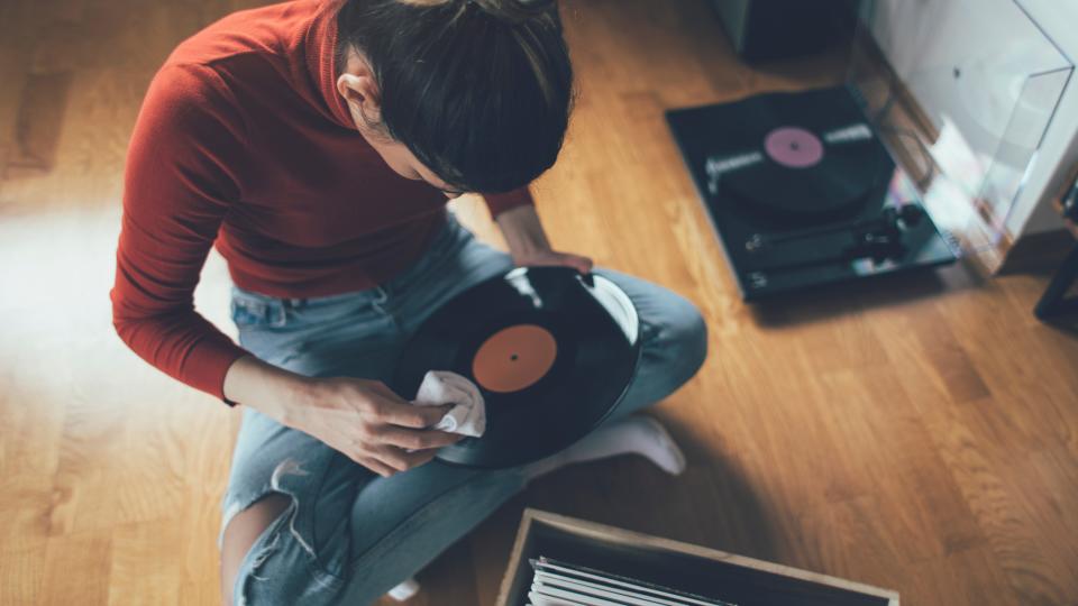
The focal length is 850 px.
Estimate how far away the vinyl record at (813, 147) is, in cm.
146.5
